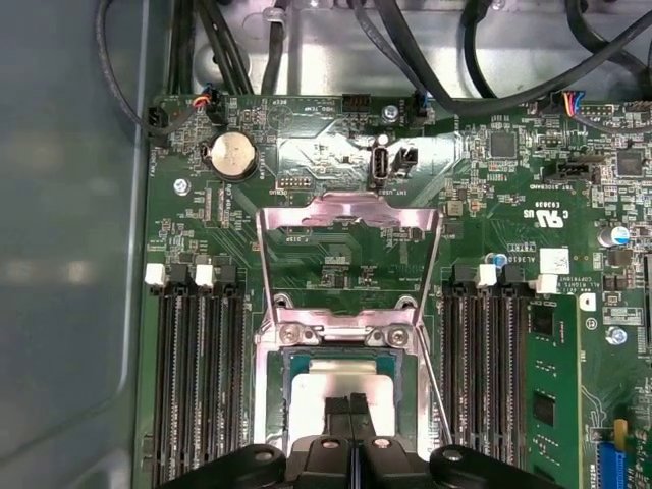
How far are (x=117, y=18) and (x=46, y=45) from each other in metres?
0.05

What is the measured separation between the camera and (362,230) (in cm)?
18.0

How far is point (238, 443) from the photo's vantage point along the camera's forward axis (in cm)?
17.3

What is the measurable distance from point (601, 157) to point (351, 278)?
0.13 m

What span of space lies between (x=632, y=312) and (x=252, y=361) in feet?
0.56

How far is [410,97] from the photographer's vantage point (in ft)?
0.61

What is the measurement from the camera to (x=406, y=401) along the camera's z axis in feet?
0.57

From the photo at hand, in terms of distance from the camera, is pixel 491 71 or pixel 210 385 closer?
pixel 210 385

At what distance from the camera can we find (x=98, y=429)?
152mm

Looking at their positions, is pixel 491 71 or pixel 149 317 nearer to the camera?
pixel 149 317

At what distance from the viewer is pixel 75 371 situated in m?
0.14

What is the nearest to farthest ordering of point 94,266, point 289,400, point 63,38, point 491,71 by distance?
point 63,38 → point 94,266 → point 289,400 → point 491,71

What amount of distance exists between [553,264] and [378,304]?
8.1cm

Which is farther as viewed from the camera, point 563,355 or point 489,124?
point 489,124

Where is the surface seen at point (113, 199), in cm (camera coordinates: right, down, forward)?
(-8.4, -2.0, 16.1)

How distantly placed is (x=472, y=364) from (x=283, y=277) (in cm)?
9.0

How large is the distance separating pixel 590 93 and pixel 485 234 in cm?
9.3

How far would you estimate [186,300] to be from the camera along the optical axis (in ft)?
0.57

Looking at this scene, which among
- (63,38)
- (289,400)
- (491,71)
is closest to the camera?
(63,38)

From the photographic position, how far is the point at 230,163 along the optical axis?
7.04 inches

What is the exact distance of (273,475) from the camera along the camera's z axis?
96mm

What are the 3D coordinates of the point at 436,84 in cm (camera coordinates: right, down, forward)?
(4.3, -6.4, 15.5)

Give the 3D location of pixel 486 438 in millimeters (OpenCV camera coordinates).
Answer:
(69, 81, 171)
